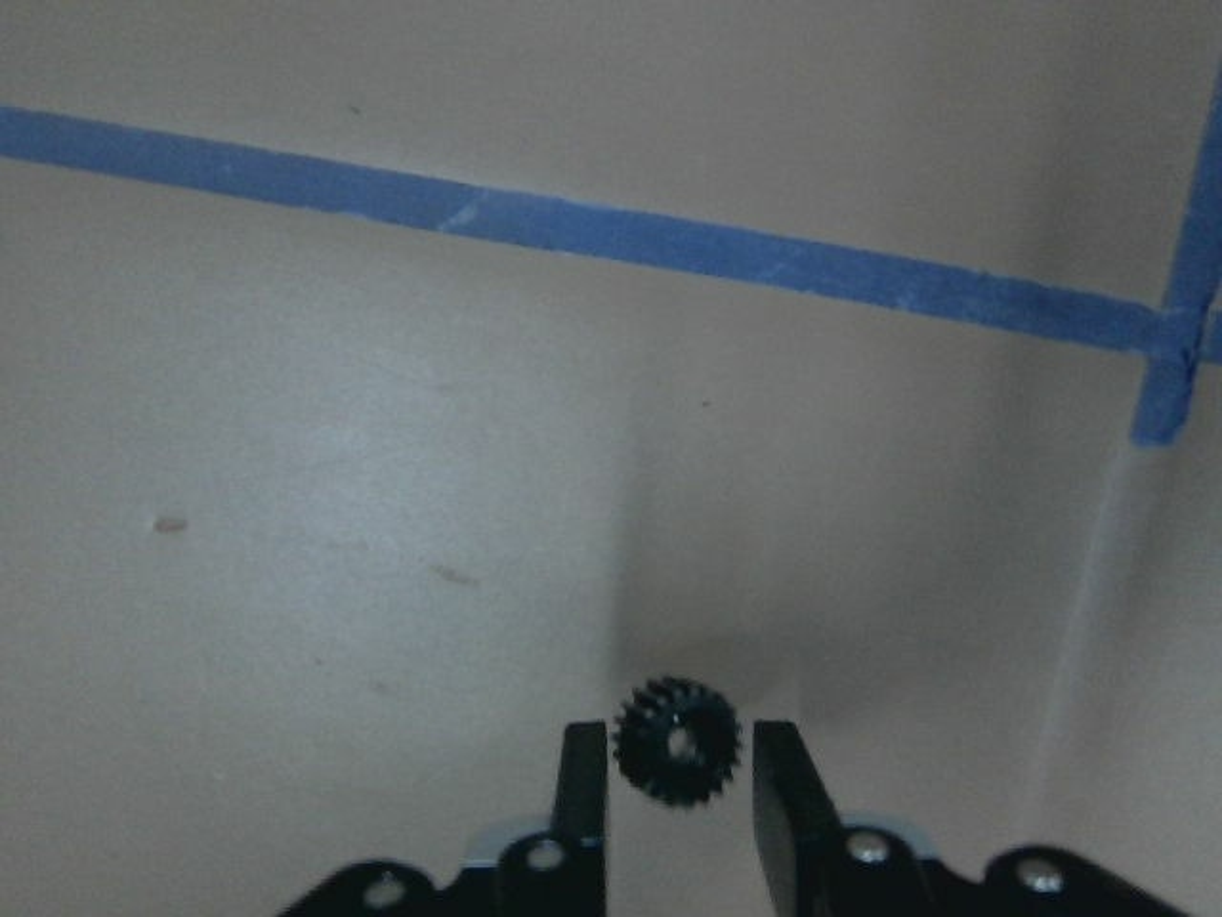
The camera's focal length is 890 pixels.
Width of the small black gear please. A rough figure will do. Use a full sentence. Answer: Edge to edge, the small black gear spans 2 cm.
